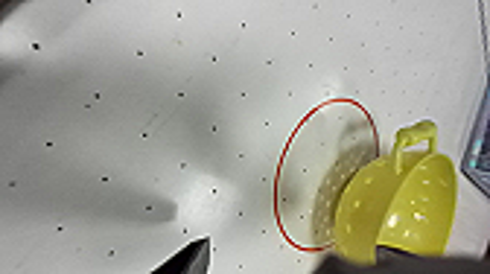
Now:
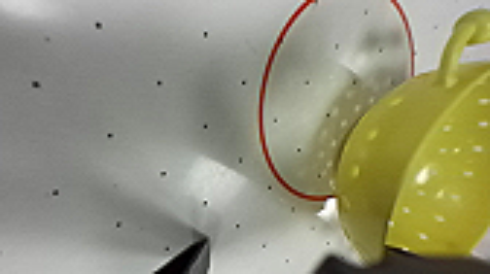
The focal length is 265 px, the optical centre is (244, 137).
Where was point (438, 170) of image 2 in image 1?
[403, 219]
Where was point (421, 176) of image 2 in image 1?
[391, 222]
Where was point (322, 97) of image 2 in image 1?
[316, 177]
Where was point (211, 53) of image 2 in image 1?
[248, 165]
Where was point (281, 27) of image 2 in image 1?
[288, 140]
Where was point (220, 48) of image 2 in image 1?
[253, 161]
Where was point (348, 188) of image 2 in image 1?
[339, 243]
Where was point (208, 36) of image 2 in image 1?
[246, 155]
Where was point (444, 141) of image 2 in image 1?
[404, 197]
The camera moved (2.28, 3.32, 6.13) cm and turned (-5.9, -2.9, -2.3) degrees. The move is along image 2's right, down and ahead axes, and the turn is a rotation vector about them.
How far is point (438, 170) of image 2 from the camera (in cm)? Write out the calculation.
In image 1: (403, 219)
Lens distortion: small
Corrected for the turn = (403, 219) rotated by (5.9, 2.9, 2.3) degrees = (414, 199)
Parallax in y = 199 - 170 = 29 px
Pixels from centre = 199 - 137 = 62 px
Depth = (focal length × move down - pixels from centre × move ahead) / parallax = (265 × 3.32 - 62 × 6.13) / 29 = (879.8 - 380.06) / 29 = 499.74 / 29 = 17.2 cm
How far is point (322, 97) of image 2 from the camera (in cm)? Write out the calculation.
In image 1: (316, 177)
Lens distortion: small
Corrected for the turn = (316, 177) rotated by (5.9, 2.9, 2.3) degrees = (329, 153)
Parallax in y = 153 - 97 = 56 px
Pixels from centre = 153 - 137 = 16 px
Depth = (focal length × move down - pixels from centre × move ahead) / parallax = (265 × 3.32 - 16 × 6.13) / 56 = (879.8 - 98.08) / 56 = 781.72 / 56 = 14.0 cm
